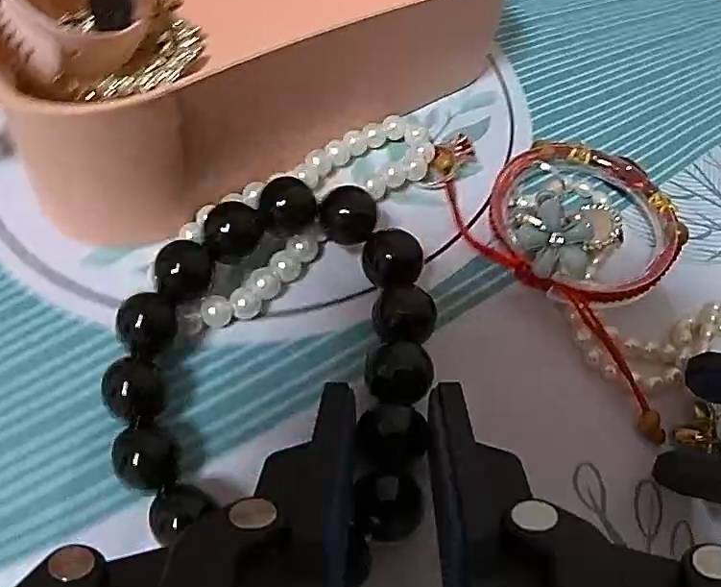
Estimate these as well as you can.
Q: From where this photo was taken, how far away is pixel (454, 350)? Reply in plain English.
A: Approximately 14.8 cm.
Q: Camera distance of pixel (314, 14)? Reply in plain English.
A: Close to 21.6 cm.
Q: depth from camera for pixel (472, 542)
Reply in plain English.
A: It's about 7.8 cm away.
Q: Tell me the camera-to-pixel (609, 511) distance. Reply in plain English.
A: Pixel (609, 511) sits about 12.9 cm away.
